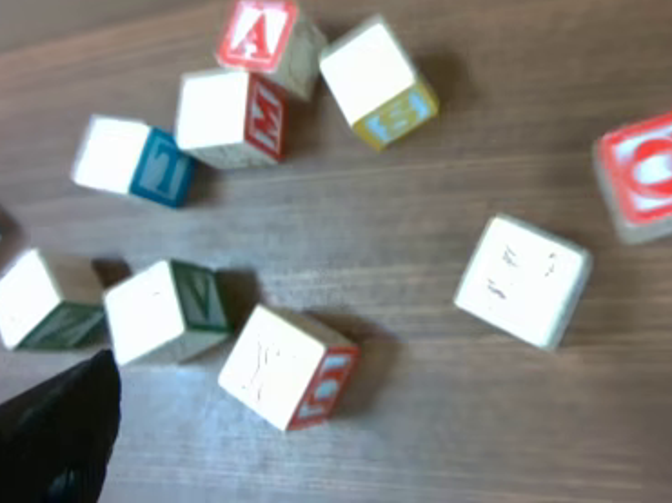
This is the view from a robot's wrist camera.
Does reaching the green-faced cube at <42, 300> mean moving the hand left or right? left
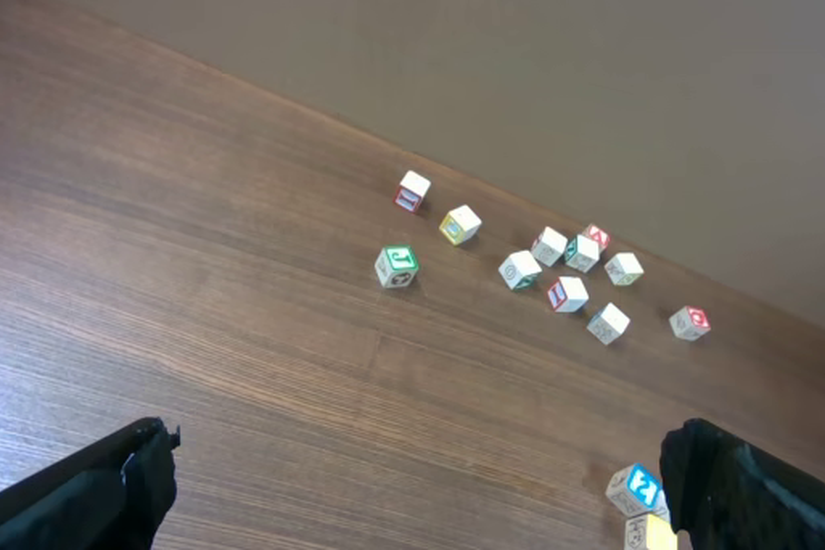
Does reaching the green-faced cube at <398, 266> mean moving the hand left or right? left
